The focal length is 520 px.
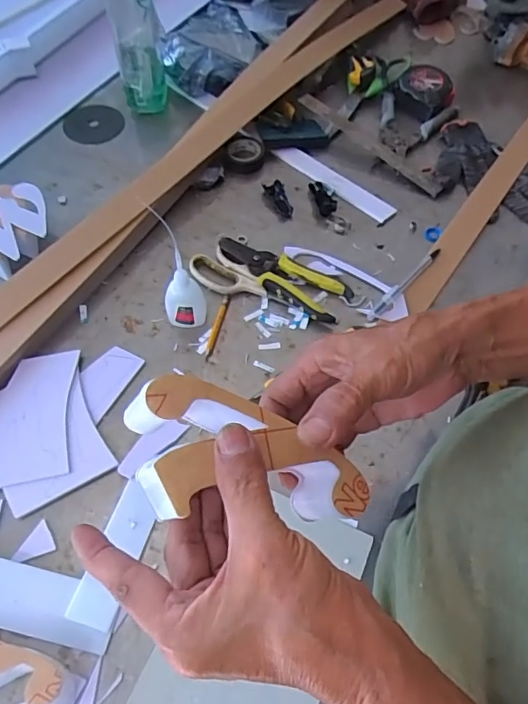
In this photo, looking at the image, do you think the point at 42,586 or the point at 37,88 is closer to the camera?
the point at 42,586

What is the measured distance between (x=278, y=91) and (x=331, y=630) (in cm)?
77.9

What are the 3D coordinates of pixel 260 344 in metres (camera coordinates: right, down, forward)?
(-0.004, -0.009, 0.589)

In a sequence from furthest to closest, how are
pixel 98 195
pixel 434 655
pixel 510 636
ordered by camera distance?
pixel 98 195
pixel 434 655
pixel 510 636

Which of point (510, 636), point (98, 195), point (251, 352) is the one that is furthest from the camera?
point (98, 195)

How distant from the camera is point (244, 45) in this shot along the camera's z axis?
86.3 cm

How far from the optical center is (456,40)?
3.089 feet

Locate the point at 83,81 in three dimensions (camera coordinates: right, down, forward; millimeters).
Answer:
(-296, -445, 850)

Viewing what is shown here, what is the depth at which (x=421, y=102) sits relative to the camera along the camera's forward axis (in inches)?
30.88

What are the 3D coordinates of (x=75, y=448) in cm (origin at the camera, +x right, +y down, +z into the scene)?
(-18.7, 9.5, 51.2)

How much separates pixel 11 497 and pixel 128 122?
567 millimetres

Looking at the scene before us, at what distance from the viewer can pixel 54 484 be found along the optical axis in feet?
1.620

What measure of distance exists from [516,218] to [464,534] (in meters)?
0.554

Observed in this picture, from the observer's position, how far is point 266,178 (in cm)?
72.3

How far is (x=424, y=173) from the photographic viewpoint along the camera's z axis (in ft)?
2.440

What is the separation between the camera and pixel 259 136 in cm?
74.9

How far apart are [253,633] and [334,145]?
2.391 ft

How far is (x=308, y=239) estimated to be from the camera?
0.676m

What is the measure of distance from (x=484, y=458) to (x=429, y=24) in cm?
94.5

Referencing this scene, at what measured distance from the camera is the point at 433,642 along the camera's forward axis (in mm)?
289

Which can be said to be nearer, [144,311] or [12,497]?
[12,497]

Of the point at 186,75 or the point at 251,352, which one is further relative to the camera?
the point at 186,75

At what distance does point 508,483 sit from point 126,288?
1.564 feet
